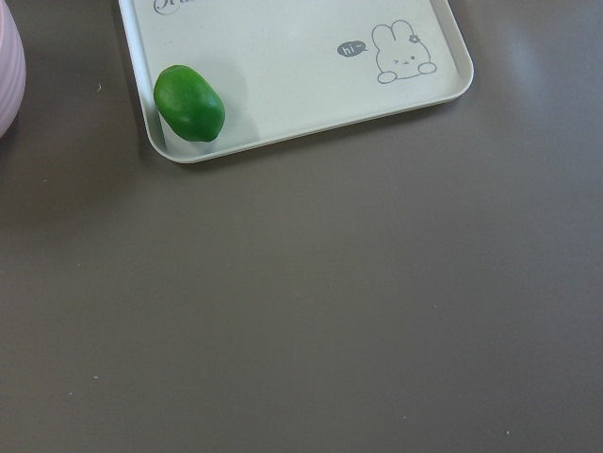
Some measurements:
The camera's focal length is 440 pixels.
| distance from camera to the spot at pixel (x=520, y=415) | 35.5 cm |
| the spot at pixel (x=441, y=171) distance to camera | 40.1 cm |
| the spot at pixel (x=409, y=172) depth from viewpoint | 39.9 cm |
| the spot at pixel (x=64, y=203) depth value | 37.5 cm |
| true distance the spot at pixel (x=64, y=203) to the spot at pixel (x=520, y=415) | 41.9 cm |
